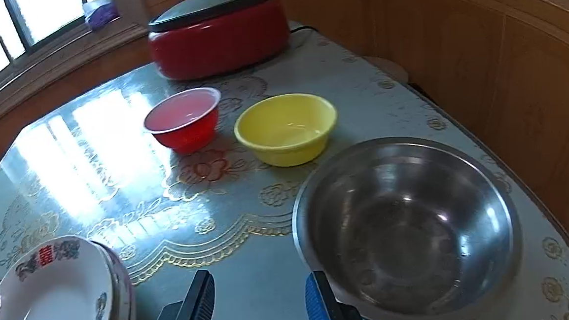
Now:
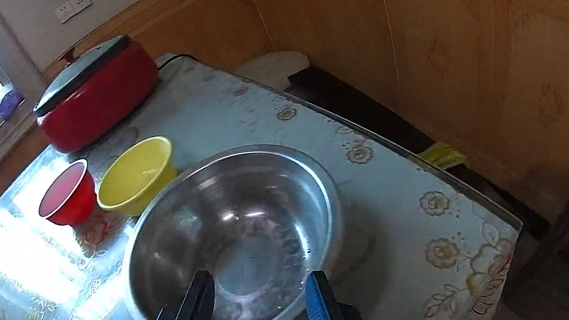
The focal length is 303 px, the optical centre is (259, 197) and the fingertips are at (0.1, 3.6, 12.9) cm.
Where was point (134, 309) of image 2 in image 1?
[299, 253]
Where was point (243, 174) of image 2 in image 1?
[426, 166]
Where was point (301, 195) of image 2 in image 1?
[476, 205]
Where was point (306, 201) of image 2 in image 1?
[480, 212]
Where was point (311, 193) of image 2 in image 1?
[489, 207]
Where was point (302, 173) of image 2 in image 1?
[485, 187]
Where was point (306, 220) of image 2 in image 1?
[472, 228]
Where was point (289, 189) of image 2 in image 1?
[464, 196]
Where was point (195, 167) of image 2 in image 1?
[374, 141]
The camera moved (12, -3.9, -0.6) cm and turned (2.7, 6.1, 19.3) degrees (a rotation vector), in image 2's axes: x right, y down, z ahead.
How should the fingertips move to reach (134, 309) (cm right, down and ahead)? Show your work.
In image 1: (299, 253)
Lens distortion: too large to triangulate
Depth by eye ≈ 19.7 cm
Right of the camera ≈ -9.1 cm
Down from the camera ≈ 8.1 cm
From the fingertips = (right, down, depth) - fingertips = (-9.1, 8.1, 19.7) - (0.1, 3.6, 12.9) = (-9.2, 4.5, 6.8) cm
Between the fingers? no
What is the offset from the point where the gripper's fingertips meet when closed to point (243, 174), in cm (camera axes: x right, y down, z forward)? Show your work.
In image 1: (426, 166)
Lens distortion: too large to triangulate
Depth by eye ≈ 26.8 cm
Right of the camera = (x - centre x) · depth / focal length = (243 - 259) · 26.8 / 303 = -1.4 cm
Down from the camera = (y - centre y) · depth / focal length = (174 - 197) · 26.8 / 303 = -2.0 cm
From the fingertips = (right, down, depth) - fingertips = (-1.4, -2.0, 26.8) - (0.1, 3.6, 12.9) = (-1.5, -5.6, 13.9) cm
Between the fingers? no
